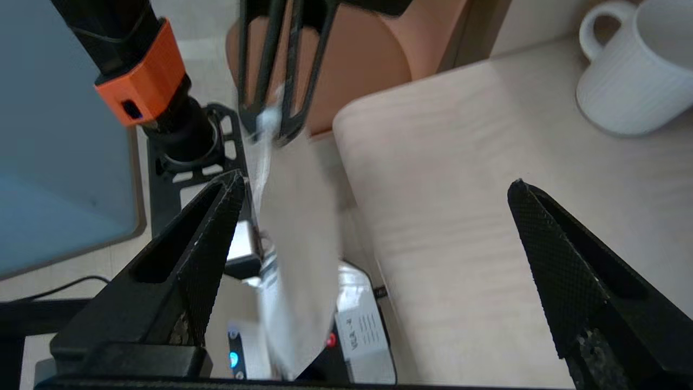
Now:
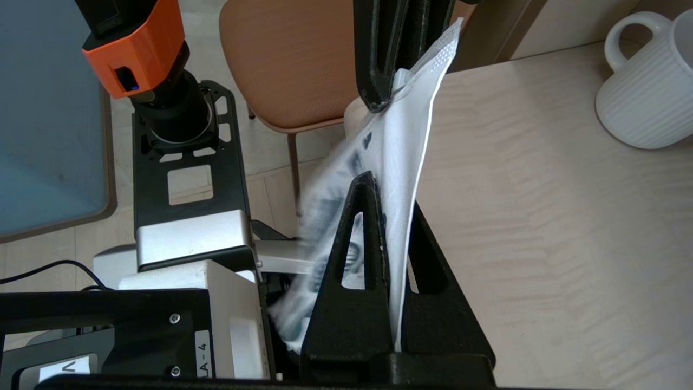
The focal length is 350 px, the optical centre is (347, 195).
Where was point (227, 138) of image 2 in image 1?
[233, 155]
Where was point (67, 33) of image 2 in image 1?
[93, 69]
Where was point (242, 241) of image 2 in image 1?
[250, 251]
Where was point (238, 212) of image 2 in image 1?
[245, 224]
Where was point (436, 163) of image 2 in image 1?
[418, 165]
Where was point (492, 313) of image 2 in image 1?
[476, 305]
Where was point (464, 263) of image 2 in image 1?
[447, 258]
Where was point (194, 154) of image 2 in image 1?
[203, 172]
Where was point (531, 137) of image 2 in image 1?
[512, 132]
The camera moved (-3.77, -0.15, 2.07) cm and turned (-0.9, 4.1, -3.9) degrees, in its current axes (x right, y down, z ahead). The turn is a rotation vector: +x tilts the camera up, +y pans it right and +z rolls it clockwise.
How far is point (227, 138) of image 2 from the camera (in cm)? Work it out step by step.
In image 1: (233, 155)
Lens distortion: small
Without the rotation = (233, 155) rotated by (0.9, -4.1, 3.9) degrees = (208, 140)
Disparity in x = 208 − 227 = -19 px
Pixels from centre = 208 − 347 = -139 px
Depth = (focal length × move right − pixels from centre × move ahead) / disparity = (350 × (-3.77) − (-139) × 2.07) / (-19) = (-1319.5 − (-287.73)) / (-19) = -1031.77 / (-19) = 54.3 cm
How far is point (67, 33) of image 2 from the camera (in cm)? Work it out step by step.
In image 1: (93, 69)
Lens distortion: small
Without the rotation = (93, 69) rotated by (0.9, -4.1, 3.9) degrees = (61, 36)
Disparity in x = 61 − 67 = -6 px, too small to triangulate
Depth ≈ 106.6 cm
